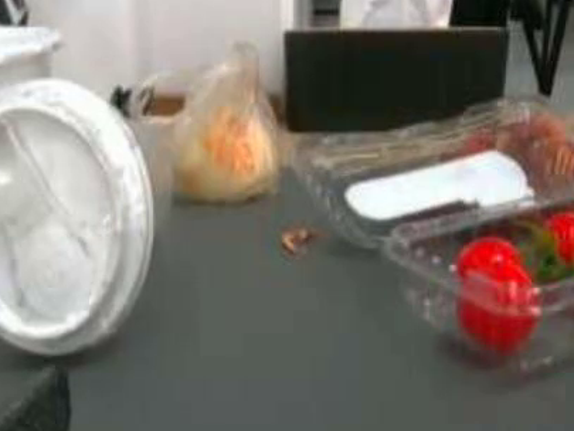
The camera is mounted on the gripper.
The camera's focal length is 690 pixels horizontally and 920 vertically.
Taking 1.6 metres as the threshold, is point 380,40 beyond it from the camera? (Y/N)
N
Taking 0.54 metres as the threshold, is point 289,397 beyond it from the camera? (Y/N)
N
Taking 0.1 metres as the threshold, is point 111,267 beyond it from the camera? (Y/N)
Y
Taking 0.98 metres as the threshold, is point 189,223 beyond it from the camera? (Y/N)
N
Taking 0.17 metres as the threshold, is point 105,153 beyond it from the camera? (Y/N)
Y
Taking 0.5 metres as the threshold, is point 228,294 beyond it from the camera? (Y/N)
N
